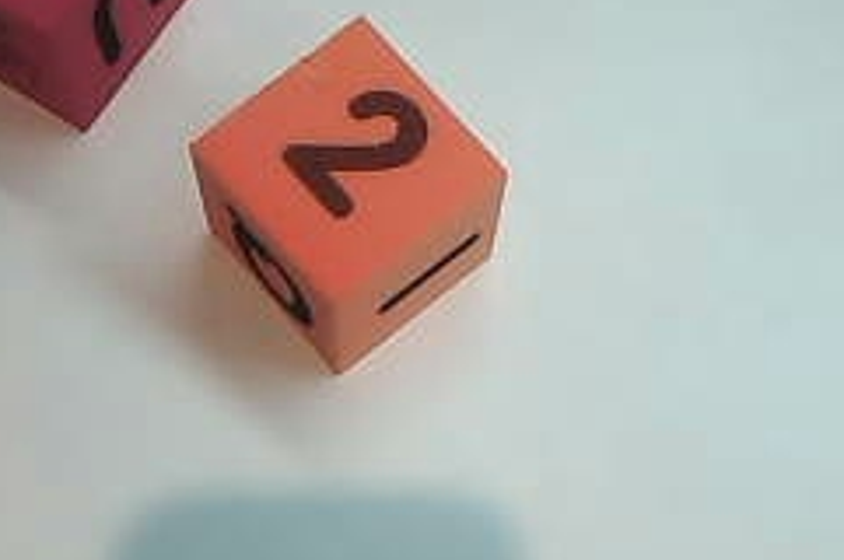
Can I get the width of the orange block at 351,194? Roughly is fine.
6 cm

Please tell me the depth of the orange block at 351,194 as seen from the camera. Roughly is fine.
35 cm

